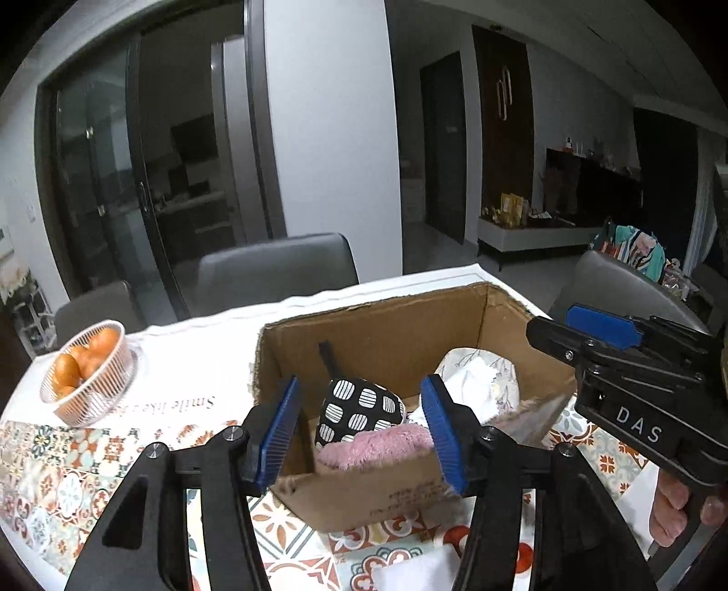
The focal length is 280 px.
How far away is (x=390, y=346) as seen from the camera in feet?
0.891

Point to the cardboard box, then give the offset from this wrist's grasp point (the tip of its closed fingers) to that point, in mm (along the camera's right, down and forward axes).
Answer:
(387, 337), offset (26, -8, 134)

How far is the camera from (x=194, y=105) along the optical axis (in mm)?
2132

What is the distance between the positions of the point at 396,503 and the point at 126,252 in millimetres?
1892

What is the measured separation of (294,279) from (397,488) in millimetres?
503

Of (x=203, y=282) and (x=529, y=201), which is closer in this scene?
(x=203, y=282)

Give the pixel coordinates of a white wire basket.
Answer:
(93, 382)

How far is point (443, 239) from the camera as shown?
9.543 feet

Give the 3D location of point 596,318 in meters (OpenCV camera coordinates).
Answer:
(0.149, 0.006, 0.130)

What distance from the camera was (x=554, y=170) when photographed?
190.4 centimetres

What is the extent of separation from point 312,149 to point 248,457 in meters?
1.299

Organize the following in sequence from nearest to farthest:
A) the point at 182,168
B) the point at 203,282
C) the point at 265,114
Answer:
the point at 203,282 → the point at 265,114 → the point at 182,168

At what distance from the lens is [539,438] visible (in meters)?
0.195

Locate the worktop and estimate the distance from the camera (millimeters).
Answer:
(191, 364), 412 millimeters

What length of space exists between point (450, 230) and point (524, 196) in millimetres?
953

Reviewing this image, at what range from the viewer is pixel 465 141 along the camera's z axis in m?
2.175

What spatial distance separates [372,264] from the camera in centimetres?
147.9

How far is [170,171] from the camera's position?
2.534 m

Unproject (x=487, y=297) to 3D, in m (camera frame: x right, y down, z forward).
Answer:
(0.132, -0.012, 0.271)

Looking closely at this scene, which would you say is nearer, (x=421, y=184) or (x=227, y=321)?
(x=227, y=321)
